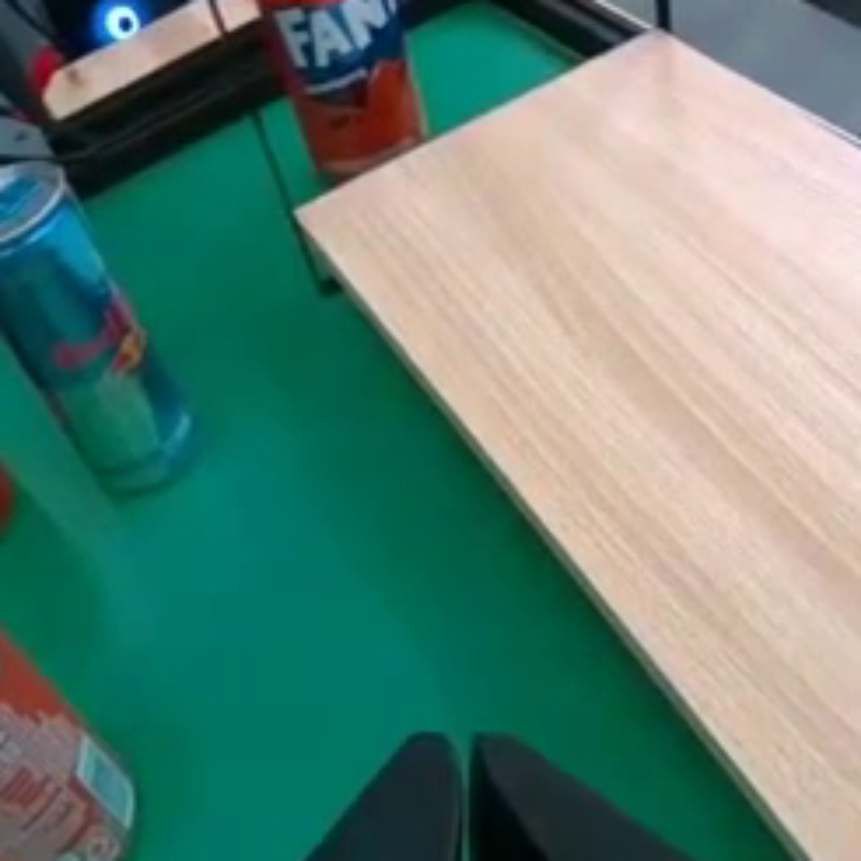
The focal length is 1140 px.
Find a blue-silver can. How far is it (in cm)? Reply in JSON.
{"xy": [15, 239], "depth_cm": 40.3}
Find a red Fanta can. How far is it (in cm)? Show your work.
Pixel: (334, 47)
Edges: (284, 82), (405, 47)
Span in pixels = sqrt((405 - 284)**2 + (82 - 47)**2) = 126 px
Real span ~ 6.2 cm
Distance from the camera = focal length * real span / span in pixels = 1140 * 6.2 / 126 = 56.1 cm
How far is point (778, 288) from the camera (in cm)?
40.9
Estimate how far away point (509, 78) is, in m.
0.632
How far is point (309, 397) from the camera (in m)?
0.513
